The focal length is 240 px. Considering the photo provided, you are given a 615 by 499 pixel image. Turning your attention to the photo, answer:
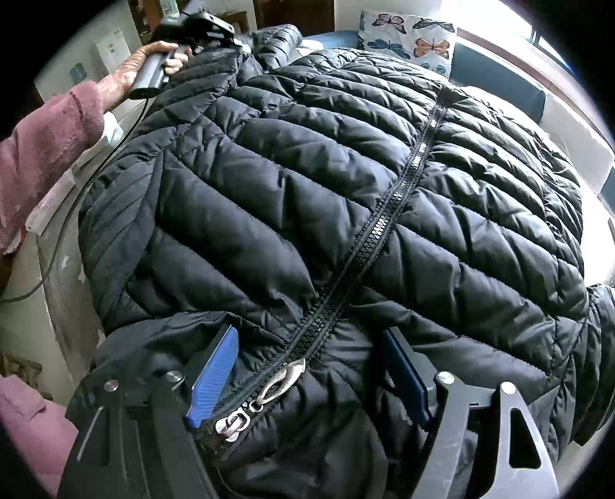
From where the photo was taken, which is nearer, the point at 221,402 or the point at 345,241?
the point at 221,402

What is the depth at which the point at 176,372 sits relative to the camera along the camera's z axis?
0.072m

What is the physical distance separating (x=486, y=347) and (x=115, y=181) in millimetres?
260

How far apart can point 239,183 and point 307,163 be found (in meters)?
0.048

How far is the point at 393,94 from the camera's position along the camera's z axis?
0.198 meters

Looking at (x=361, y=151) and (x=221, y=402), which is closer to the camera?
(x=221, y=402)

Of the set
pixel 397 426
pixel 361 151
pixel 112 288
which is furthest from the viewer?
pixel 361 151

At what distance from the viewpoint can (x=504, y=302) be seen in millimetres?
103

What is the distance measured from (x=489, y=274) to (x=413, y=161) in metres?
0.104

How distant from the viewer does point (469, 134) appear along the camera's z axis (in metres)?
0.170

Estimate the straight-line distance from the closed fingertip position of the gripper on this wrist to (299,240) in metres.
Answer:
0.049

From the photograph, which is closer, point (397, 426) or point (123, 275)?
point (397, 426)

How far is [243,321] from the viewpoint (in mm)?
114

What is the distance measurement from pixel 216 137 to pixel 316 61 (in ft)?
0.638

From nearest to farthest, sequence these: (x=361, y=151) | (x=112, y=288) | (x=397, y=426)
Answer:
(x=397, y=426) → (x=112, y=288) → (x=361, y=151)

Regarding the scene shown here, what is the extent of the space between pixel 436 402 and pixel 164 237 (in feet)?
0.545

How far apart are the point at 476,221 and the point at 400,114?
0.425 feet

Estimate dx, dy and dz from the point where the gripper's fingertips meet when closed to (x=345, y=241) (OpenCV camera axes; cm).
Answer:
(2.1, -4.9, 0.2)

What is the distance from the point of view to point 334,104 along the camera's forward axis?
181 mm

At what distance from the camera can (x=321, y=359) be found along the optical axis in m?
0.112

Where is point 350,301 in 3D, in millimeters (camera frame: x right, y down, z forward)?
(24, 21, 123)

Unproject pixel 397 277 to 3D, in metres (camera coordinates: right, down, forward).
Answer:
(0.050, 0.008, 0.124)

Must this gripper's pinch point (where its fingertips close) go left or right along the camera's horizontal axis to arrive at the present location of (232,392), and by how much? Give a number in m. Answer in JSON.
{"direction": "left", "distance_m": 0.038}

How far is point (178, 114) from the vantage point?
15.8 centimetres

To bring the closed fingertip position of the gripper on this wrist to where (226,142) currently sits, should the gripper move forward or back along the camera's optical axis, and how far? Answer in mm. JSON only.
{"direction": "forward", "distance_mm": 31}

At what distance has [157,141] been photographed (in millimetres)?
145

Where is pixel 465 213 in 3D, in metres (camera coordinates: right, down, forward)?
(0.110, -0.034, 0.133)
